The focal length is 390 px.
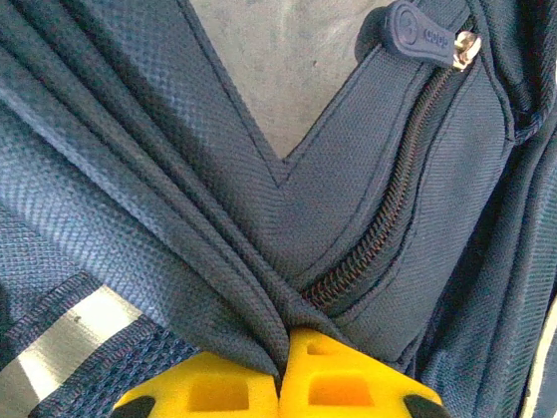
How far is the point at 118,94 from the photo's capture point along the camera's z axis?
7.0 cm

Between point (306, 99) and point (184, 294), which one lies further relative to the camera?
point (306, 99)

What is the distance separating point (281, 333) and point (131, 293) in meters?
0.03

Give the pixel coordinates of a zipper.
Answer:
(386, 209)

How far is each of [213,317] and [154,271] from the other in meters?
0.01

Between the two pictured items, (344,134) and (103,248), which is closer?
(103,248)

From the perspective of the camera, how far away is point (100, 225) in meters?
0.06

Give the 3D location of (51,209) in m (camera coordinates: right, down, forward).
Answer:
(-0.035, 0.000, 0.059)

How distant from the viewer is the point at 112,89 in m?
0.07

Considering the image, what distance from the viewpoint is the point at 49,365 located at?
9.6cm

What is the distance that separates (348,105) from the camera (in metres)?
0.11

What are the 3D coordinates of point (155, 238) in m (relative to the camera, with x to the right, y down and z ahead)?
(-0.021, 0.005, 0.067)

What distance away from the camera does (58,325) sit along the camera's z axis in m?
0.10

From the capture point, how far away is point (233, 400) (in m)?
0.07

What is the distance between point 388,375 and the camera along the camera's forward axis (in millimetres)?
69

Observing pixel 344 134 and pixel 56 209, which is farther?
pixel 344 134
